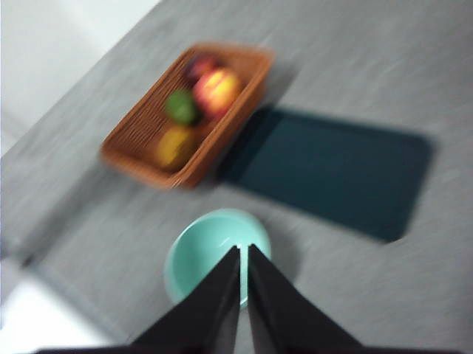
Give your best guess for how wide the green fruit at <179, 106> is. 1.9 inches.
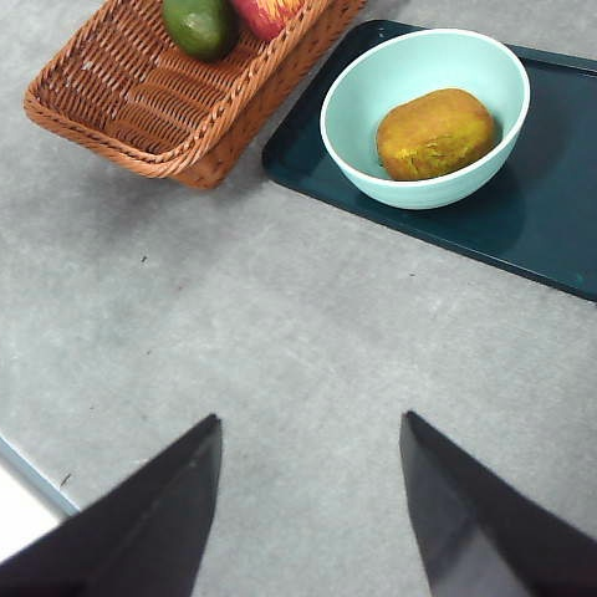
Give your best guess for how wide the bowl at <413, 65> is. 4.7 inches.
